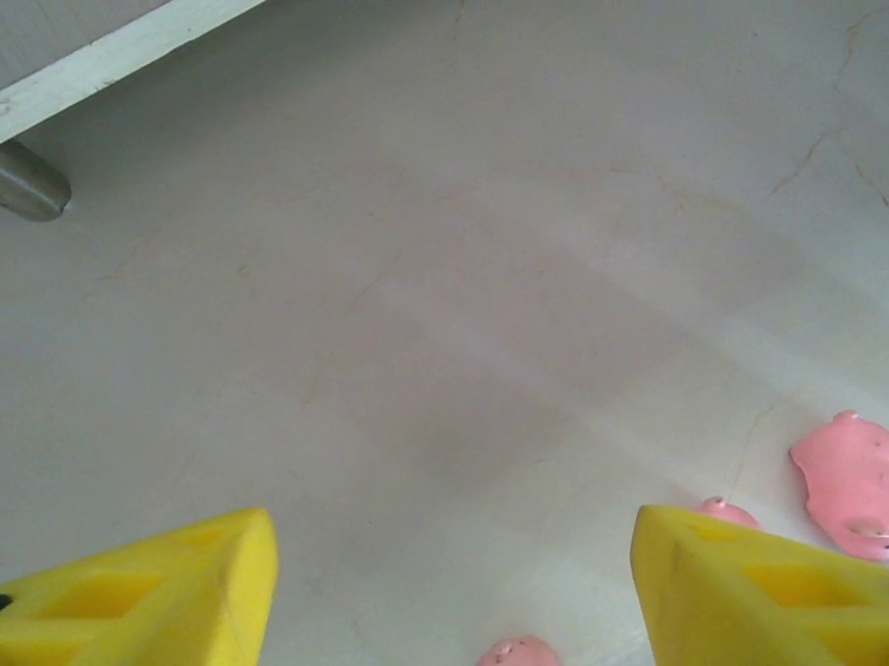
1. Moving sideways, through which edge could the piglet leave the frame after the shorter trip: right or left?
right
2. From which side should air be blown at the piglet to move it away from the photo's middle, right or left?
left
